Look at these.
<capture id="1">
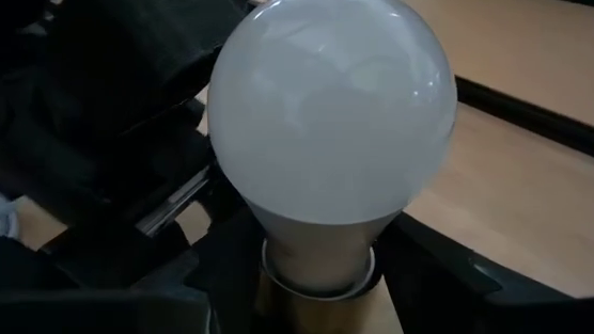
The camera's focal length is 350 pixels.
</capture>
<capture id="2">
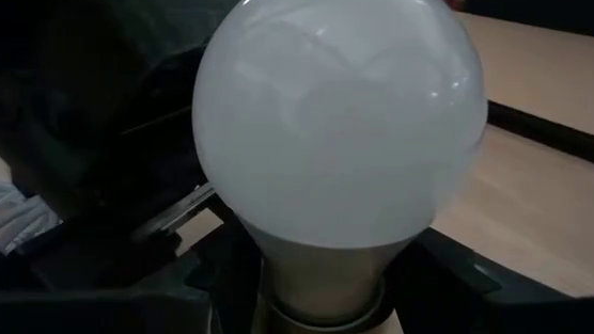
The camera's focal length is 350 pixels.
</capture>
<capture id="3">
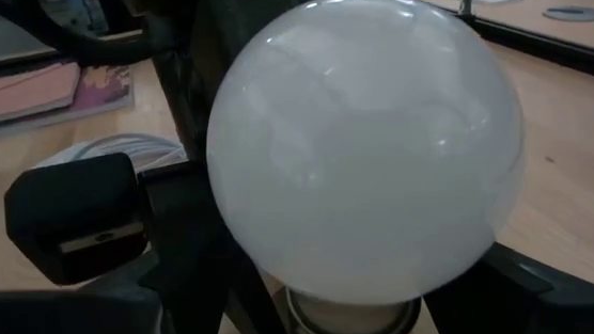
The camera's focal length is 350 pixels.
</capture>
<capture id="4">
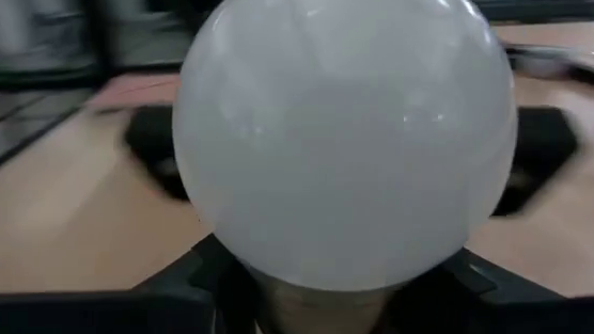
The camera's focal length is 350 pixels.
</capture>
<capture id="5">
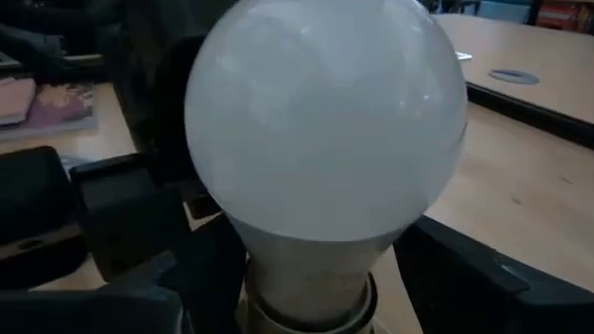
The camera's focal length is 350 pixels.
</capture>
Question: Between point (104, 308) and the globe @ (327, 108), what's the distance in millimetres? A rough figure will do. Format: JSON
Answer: {"result_mm": 43}

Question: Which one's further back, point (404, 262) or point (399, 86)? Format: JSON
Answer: {"result": "point (404, 262)"}

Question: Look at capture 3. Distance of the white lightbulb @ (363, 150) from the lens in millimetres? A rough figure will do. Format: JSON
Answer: {"result_mm": 58}

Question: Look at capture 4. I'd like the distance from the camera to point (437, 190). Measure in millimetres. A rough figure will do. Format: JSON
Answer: {"result_mm": 62}

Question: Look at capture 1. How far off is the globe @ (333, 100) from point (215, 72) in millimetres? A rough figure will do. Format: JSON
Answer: {"result_mm": 27}

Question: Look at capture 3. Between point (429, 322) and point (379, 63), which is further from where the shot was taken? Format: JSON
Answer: {"result": "point (429, 322)"}

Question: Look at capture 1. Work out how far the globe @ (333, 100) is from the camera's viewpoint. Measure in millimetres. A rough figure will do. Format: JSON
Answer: {"result_mm": 63}

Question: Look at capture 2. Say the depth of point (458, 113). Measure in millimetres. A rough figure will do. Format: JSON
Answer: {"result_mm": 62}

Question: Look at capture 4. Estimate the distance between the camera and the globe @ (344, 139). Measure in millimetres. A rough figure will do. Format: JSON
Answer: {"result_mm": 59}

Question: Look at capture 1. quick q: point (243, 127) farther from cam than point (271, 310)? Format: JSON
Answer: {"result": false}

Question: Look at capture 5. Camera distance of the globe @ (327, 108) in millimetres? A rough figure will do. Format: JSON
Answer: {"result_mm": 59}

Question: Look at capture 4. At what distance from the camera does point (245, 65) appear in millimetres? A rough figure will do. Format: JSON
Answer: {"result_mm": 62}

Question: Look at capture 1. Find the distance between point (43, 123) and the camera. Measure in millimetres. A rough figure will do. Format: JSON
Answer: {"result_mm": 115}

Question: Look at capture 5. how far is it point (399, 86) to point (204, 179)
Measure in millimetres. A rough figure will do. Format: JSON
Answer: {"result_mm": 40}

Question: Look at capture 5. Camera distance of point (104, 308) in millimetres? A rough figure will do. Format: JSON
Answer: {"result_mm": 39}

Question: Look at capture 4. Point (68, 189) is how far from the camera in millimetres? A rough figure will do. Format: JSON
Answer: {"result_mm": 291}

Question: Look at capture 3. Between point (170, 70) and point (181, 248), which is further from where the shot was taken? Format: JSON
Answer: {"result": "point (170, 70)"}

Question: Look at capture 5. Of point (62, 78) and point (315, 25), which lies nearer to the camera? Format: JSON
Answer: {"result": "point (315, 25)"}

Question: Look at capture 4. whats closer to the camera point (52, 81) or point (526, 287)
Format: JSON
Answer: {"result": "point (526, 287)"}

